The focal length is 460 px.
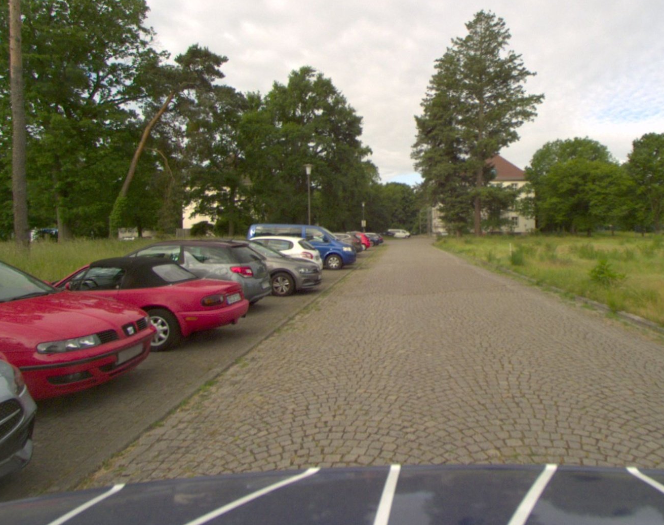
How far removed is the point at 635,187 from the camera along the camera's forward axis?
43.3 metres

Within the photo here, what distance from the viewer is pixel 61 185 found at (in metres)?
42.6

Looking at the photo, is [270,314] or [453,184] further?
[453,184]

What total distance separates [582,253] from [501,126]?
37.7 meters

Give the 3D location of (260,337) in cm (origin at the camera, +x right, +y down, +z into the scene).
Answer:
(-111, 122, 796)

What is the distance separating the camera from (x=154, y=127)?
4650cm

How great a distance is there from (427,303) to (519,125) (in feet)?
167

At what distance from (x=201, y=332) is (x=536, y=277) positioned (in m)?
10.8

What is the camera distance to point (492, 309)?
30.9 feet

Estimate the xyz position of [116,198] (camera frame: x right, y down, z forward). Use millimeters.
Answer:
(-19575, -6040, 46148)

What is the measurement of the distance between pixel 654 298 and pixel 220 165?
56180mm

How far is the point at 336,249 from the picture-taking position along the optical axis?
1989cm

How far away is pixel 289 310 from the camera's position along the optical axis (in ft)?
34.9

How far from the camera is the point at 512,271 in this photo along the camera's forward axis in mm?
16518

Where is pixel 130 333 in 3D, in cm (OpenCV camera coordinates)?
(-203, 72, 520)

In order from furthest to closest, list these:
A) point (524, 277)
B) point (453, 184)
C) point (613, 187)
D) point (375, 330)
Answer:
point (453, 184) > point (613, 187) > point (524, 277) > point (375, 330)

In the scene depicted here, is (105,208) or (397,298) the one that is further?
(105,208)

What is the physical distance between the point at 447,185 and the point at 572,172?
56.9 feet

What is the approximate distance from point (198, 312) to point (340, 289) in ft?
26.1

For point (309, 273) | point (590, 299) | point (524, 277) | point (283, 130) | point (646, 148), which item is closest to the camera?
point (590, 299)

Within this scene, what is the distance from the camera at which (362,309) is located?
10.2 m

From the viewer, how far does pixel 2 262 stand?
1450cm

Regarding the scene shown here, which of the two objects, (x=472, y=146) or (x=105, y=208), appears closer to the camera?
(x=105, y=208)
